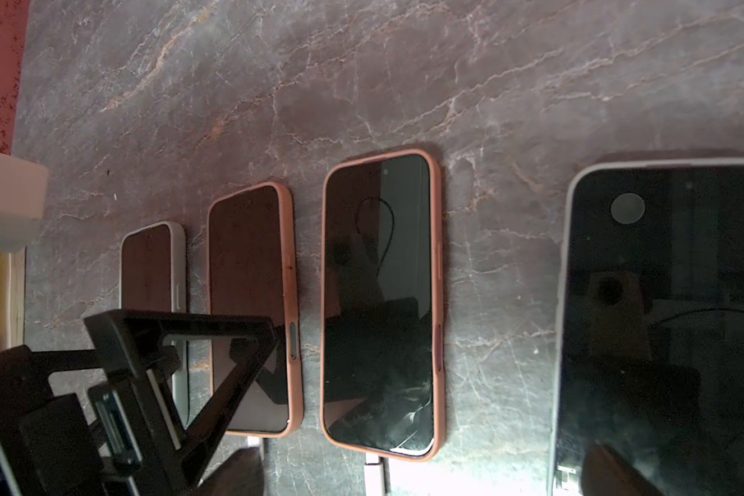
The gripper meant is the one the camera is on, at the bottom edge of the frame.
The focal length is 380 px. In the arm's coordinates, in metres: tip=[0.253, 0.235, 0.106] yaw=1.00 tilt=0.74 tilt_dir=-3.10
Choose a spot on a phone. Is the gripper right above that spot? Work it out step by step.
Phone: pixel (380, 356)
Going straight down, the gripper lands at: (513, 394)
Gap right in the image ~ -0.070 m
Gap up in the image ~ 0.012 m
Image right, in the arm's axes = (cos(yaw), sin(yaw)) = (cos(1.00), sin(1.00)) = (0.540, 0.841)
Image up, in the arm's axes = (-sin(yaw), cos(yaw)) = (-0.841, 0.540)
Move = gap right * image right + gap up * image up = -0.070 * (0.540, 0.841) + 0.012 * (-0.841, 0.540) = (-0.048, -0.052) m
Target = tip + move = (0.253, 0.235) + (-0.048, -0.052) = (0.205, 0.183) m
Distance to move = sqrt((-0.048)**2 + (-0.052)**2) = 0.071 m
Lined up (within 0.02 m)? 0.071 >= 0.02, so no
